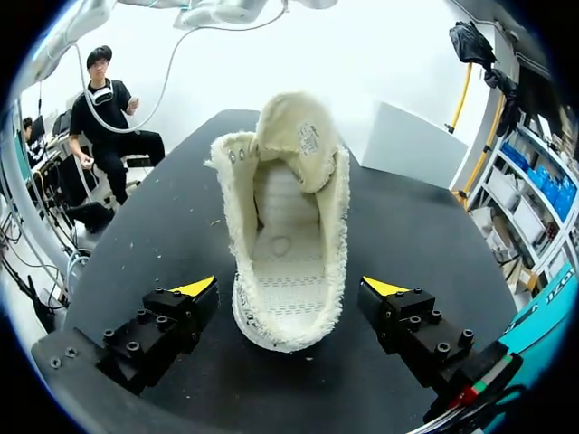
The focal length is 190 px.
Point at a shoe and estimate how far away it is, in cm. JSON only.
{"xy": [289, 218], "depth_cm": 20.3}
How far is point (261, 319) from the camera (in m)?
0.088
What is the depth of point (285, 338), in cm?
8.3
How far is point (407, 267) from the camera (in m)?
0.184
